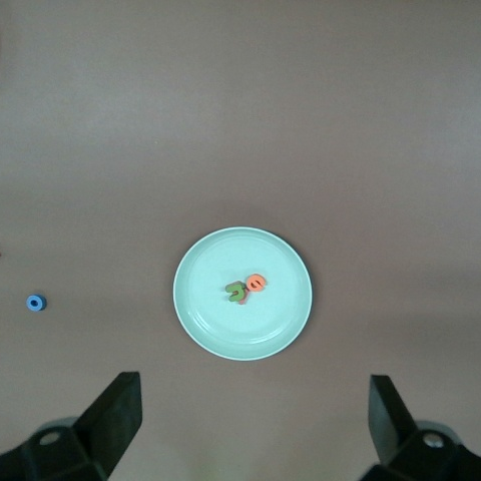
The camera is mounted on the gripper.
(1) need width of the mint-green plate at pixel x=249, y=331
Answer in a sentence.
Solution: The mint-green plate at pixel x=249, y=331 has a width of 19.8 centimetres.
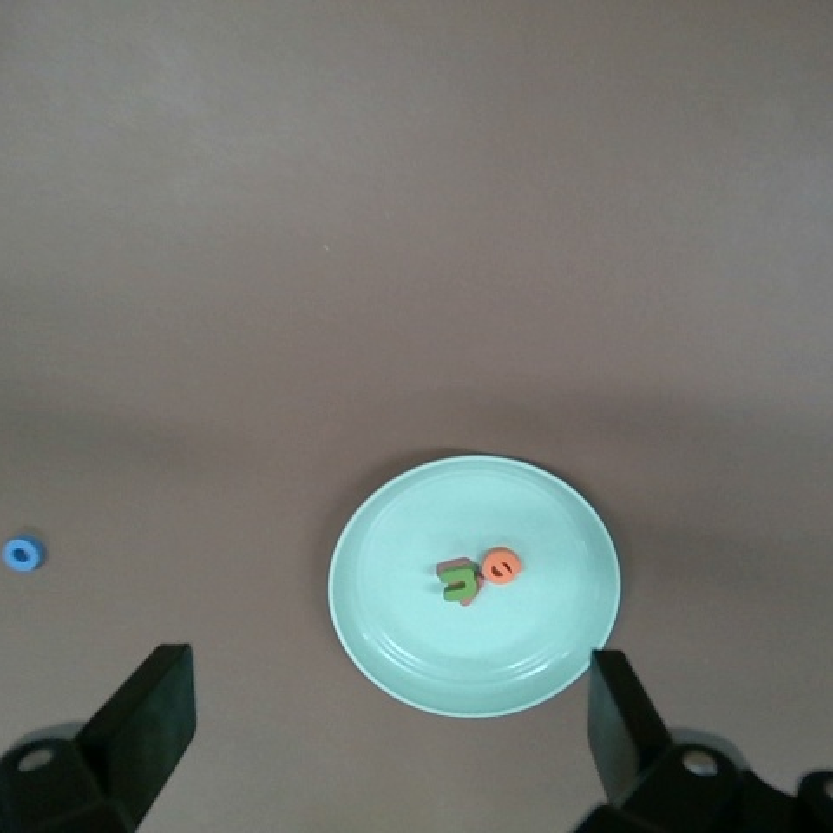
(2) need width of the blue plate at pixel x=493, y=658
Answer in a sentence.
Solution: The blue plate at pixel x=493, y=658 has a width of 19.9 centimetres.
